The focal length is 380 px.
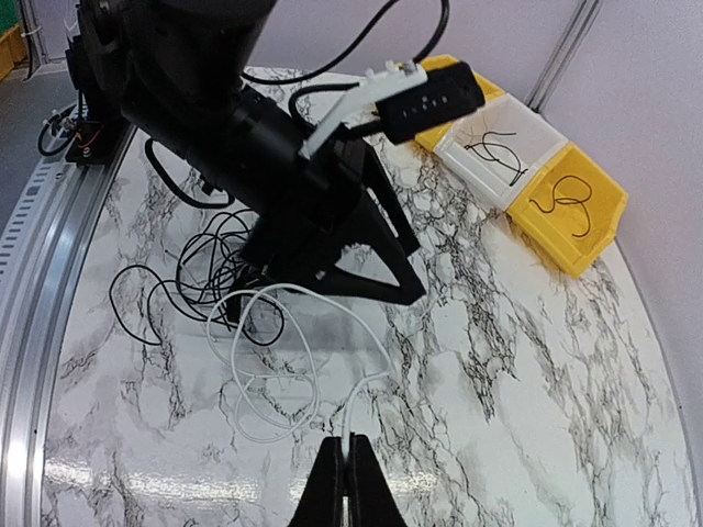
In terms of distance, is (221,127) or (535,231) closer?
(221,127)

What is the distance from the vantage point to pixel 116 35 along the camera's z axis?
155 millimetres

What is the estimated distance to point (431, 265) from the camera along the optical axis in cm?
39.1

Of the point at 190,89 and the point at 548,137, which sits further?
the point at 548,137

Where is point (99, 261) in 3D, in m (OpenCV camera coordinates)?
(-0.238, 0.001, 0.318)

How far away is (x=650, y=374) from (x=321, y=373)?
1.393 ft

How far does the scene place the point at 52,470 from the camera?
20.7 cm

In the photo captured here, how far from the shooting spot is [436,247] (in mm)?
406

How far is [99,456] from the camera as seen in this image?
0.226 metres

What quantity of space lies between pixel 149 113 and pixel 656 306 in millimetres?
641

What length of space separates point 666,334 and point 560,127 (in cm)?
45.0

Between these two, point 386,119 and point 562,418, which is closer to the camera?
point 386,119

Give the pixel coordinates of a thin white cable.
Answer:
[265,368]

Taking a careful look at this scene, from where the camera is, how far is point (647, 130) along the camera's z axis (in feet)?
1.435

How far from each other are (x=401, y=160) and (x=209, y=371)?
1.133 ft

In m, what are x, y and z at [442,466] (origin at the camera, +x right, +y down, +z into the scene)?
(0.083, 0.170, 0.276)

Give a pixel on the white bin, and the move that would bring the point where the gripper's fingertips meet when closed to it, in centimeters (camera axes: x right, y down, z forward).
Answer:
(500, 136), offset (25.0, -24.8, 45.1)

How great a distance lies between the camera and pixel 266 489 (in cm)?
24.4

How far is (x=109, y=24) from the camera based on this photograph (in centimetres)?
15.2
